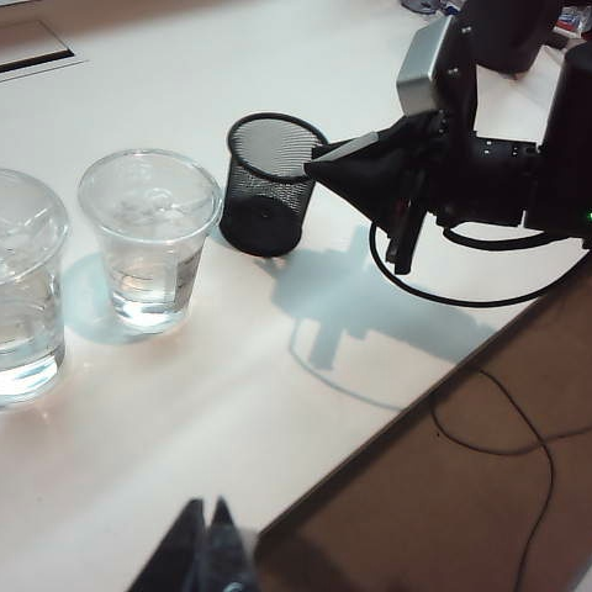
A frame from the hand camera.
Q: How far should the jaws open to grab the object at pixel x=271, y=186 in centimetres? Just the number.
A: 7.4
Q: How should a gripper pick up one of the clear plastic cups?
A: Grip it gently around the sides and keep it level, since thin plastic can flex and any liquid inside could spill.
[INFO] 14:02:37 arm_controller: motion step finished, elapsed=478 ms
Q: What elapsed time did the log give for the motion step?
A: The log gave an elapsed time of 478 ms.
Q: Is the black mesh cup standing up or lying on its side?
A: Standing upright.
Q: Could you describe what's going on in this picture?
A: A black robot arm reaches in from the right toward a black mesh cup on a white table, casting a shadow across the surface. Two clear plastic cups stand to the left of the mesh cup, and the tips of another dark gripper show at the bottom edge. A brown floor with a loose cable is visible beyond the table.
